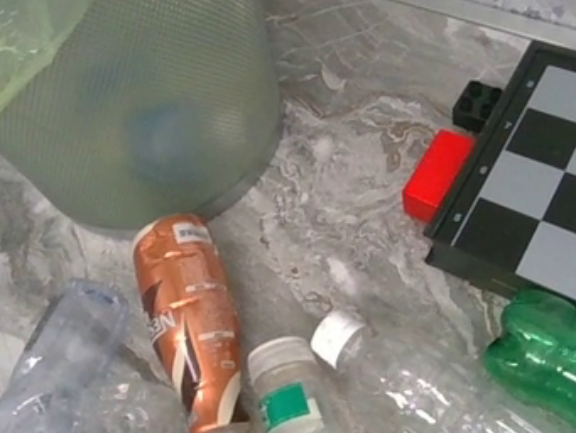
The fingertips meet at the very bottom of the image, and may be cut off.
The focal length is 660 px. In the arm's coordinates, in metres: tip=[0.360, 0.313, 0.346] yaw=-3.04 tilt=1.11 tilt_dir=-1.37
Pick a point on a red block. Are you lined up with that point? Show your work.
Red block: pixel (438, 175)
Going straight down, the gripper lands: below the image
Error right in the image: about 0.056 m
Error up in the image: about 0.240 m
Image right, in the arm's axes = (cos(yaw), sin(yaw)) = (cos(-3.04), sin(-3.04)) = (-0.995, -0.101)
Image up, in the arm's axes = (-sin(yaw), cos(yaw)) = (0.101, -0.995)
Move = error right * image right + error up * image up = 0.056 * (-0.995, -0.101) + 0.240 * (0.101, -0.995) = (-0.031, -0.244) m
Goal = tip + move = (0.360, 0.313) + (-0.031, -0.244) = (0.329, 0.069) m
Distance to move = sqrt((-0.031)^2 + (-0.244)^2) = 0.246 m
Lined up (within 0.02 m)? 0.246 >= 0.02, so no
